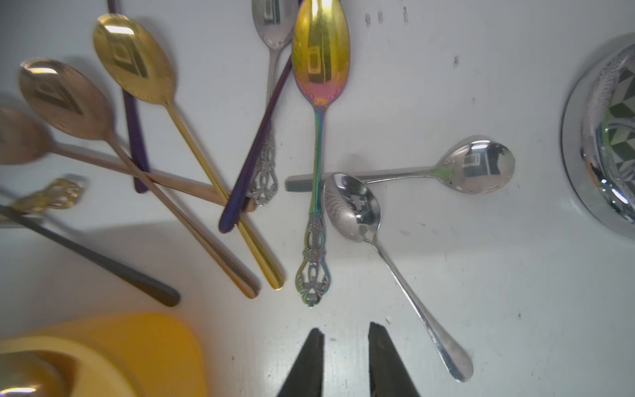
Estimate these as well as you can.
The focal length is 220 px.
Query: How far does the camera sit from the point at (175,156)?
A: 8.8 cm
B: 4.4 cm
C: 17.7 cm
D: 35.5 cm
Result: C
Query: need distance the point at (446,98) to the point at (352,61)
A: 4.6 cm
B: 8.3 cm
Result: B
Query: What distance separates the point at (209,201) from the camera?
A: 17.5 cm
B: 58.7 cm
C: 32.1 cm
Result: A
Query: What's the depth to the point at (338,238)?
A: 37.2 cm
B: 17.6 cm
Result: B
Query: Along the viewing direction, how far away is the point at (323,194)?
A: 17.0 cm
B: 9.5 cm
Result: A
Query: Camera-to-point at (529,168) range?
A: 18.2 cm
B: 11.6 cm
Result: A
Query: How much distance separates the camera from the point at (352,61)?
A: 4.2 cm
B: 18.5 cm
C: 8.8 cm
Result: B
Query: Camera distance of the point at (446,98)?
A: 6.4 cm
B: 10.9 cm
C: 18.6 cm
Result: C
